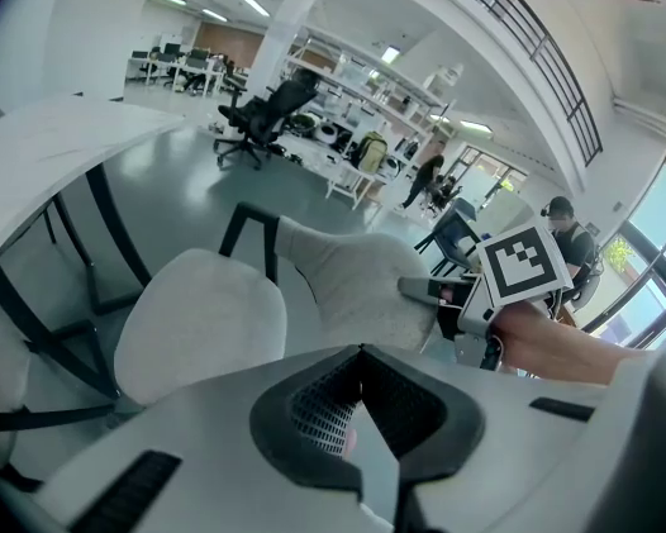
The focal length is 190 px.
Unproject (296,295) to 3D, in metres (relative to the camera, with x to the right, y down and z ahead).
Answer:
(-0.210, 0.169, 1.118)

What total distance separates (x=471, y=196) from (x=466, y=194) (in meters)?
0.191

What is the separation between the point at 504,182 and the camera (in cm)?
342.3

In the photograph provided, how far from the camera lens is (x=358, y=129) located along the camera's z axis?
181.0 centimetres

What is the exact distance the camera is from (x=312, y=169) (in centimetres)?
251.8

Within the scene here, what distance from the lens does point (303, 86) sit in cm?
117.6

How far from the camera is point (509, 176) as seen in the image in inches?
129.94

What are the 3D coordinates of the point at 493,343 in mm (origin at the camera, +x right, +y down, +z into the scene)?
(156, 82, 147)

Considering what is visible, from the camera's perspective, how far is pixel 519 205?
274.6 centimetres

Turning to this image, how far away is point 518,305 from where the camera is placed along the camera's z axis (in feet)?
0.428

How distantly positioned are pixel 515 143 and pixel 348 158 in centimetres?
427.4

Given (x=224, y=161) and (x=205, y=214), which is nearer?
(x=205, y=214)

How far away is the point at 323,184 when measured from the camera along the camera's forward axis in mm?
2266

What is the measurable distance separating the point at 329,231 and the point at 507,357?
1593 millimetres

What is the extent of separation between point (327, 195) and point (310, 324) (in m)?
1.473

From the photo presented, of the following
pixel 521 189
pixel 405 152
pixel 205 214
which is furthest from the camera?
pixel 521 189

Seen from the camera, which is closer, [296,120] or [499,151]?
[296,120]

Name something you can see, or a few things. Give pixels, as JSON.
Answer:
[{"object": "backrest", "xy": [351, 284]}]
